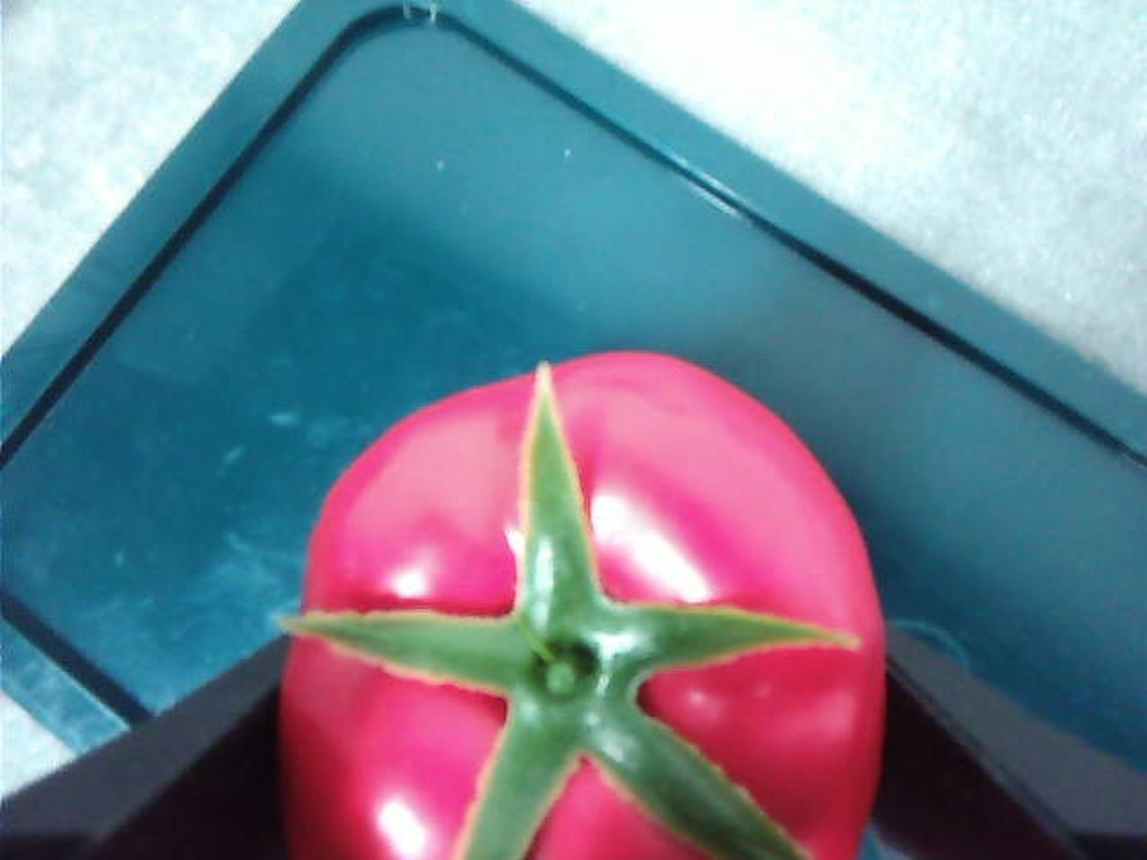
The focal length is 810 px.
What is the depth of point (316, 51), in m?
0.161
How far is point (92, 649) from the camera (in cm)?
14.4
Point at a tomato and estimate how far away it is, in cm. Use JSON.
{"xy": [592, 627], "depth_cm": 7.2}
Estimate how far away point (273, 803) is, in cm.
9.4
